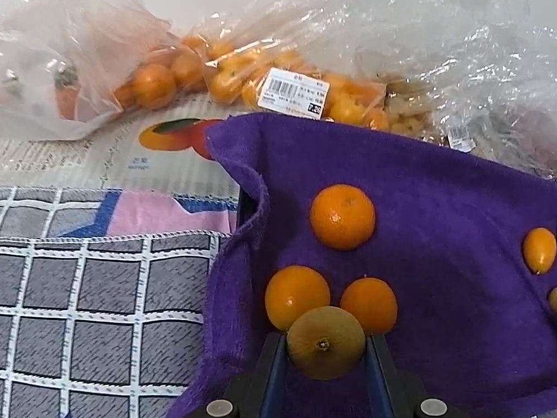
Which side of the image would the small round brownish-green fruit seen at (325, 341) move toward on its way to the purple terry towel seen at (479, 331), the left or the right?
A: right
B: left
A: right
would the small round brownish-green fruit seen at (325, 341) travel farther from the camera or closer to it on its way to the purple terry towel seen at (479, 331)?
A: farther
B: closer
A: farther
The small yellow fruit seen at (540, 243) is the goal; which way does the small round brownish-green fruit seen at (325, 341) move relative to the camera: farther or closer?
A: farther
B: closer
A: farther
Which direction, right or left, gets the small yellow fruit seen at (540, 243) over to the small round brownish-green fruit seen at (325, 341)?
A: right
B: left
B: left
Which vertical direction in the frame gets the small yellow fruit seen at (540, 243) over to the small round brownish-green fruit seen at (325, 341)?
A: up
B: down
B: down
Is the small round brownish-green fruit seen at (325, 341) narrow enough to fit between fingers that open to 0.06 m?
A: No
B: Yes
B: Yes
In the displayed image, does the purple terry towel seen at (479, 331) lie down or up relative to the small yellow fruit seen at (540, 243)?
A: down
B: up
A: down
